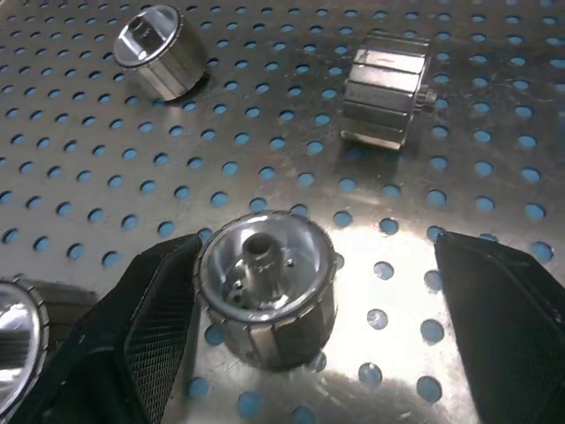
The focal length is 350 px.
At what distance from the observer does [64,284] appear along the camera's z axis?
0.11m

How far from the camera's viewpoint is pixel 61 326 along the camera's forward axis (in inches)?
3.54

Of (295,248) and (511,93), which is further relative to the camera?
(511,93)

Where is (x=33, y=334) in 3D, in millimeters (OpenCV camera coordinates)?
(-61, 30, 84)

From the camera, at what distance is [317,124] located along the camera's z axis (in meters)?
0.13

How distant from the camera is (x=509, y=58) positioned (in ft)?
0.46

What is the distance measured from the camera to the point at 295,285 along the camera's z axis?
0.08 m

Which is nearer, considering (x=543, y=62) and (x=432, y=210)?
(x=432, y=210)

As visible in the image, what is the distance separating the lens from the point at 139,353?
63mm

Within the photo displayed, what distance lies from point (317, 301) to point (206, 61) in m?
0.12

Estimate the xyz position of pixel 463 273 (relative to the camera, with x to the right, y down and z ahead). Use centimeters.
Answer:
(4.6, 1.5, 8.7)

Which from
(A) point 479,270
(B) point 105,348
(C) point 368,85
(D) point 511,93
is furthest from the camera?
(D) point 511,93

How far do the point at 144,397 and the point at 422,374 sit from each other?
0.07m

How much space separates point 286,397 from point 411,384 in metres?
0.03

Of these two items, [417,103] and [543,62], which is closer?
[417,103]

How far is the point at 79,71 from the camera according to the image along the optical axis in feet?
0.56

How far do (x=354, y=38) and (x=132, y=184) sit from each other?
0.12m

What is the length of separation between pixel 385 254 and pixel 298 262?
3.3 cm

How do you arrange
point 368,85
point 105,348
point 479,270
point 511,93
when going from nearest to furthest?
point 105,348 → point 479,270 → point 368,85 → point 511,93

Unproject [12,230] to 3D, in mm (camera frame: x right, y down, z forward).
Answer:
(-99, 7, 126)

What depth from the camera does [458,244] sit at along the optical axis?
8.9cm

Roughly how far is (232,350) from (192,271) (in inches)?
0.98

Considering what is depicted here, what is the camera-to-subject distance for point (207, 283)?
0.269 ft
